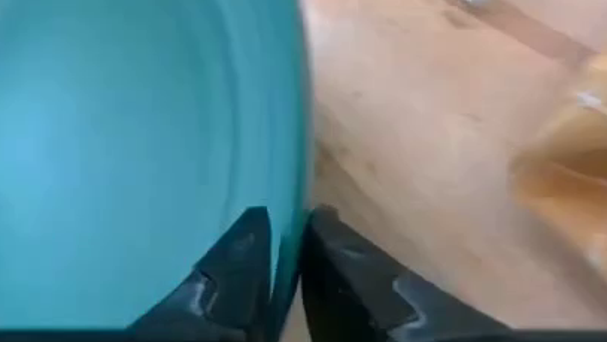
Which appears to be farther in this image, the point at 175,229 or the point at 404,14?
the point at 404,14

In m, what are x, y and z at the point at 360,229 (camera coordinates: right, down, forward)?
(0.026, 0.027, 0.233)

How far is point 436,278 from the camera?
0.21 m

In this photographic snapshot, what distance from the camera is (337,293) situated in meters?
0.08

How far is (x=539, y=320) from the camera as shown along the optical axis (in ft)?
0.63

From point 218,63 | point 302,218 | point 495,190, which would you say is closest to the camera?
point 302,218

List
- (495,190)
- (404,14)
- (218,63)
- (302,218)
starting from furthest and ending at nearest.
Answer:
(404,14) → (495,190) → (218,63) → (302,218)

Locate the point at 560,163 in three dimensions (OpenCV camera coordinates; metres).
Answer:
(0.081, -0.003, 0.167)

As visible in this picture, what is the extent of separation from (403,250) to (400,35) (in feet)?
0.38

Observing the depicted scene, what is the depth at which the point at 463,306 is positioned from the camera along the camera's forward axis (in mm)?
66

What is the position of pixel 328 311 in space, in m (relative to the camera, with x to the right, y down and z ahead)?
(0.004, 0.025, 0.089)

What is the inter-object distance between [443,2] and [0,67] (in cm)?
22.0

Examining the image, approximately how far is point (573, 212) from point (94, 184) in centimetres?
16.0

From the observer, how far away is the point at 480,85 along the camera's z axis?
235mm

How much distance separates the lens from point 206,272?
7.0 cm

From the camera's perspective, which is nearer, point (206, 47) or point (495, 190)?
point (206, 47)

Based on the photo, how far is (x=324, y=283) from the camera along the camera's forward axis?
0.09 meters

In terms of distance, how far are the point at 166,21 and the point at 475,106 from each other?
0.15 metres

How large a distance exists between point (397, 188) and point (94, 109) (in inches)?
5.47

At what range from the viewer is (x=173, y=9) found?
154mm

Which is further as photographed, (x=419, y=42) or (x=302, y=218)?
(x=419, y=42)

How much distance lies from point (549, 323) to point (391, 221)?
7.0 centimetres

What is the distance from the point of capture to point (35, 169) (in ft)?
0.59
